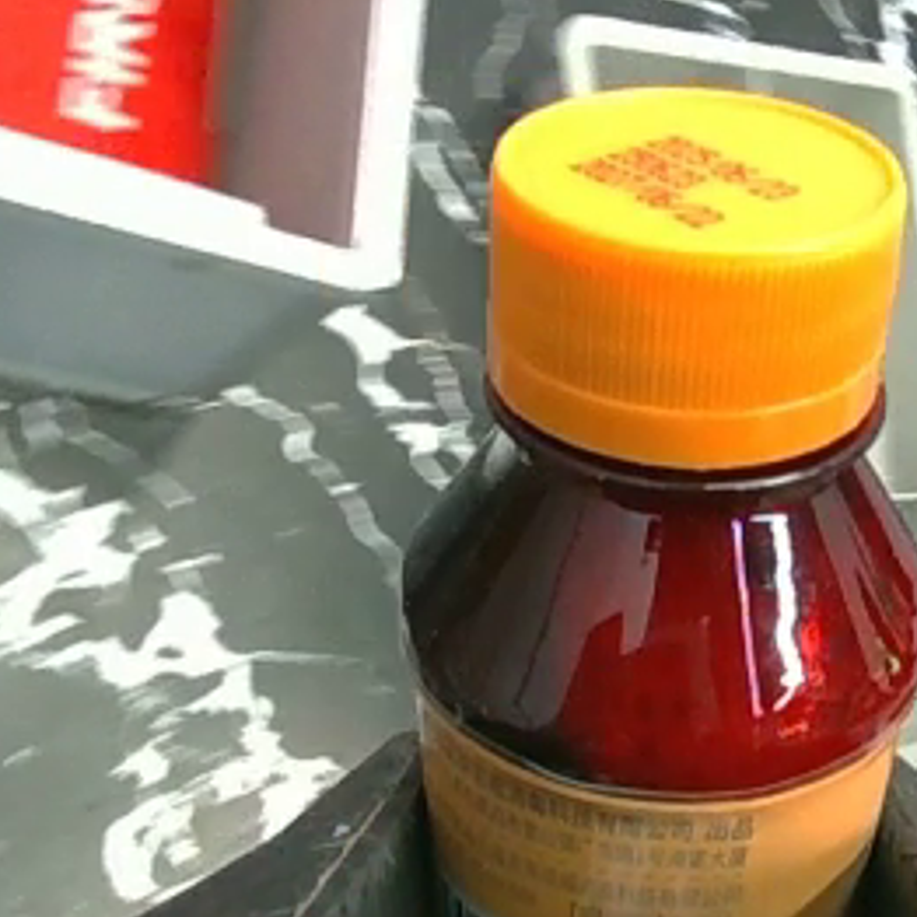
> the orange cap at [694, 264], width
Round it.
3 centimetres
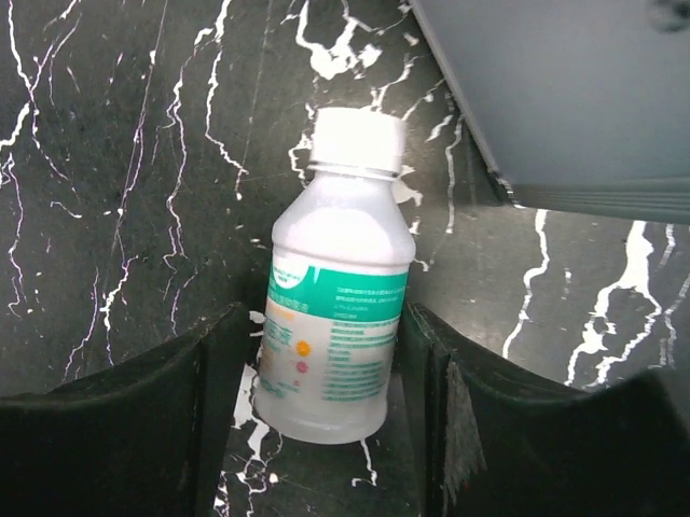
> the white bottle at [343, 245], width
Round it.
4 centimetres
